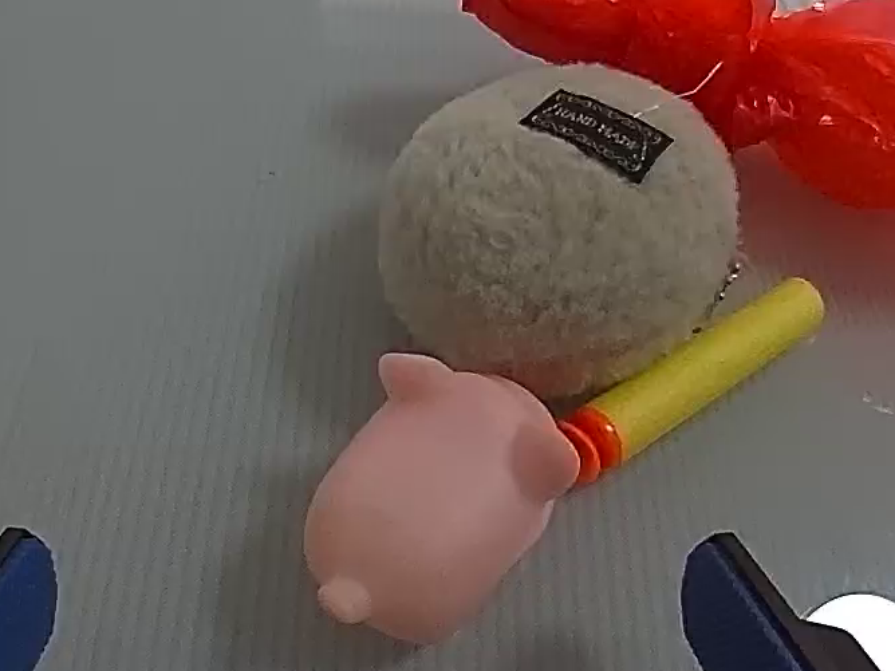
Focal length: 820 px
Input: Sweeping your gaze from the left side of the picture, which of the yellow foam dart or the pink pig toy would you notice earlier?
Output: the pink pig toy
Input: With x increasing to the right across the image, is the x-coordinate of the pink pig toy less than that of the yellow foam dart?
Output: yes
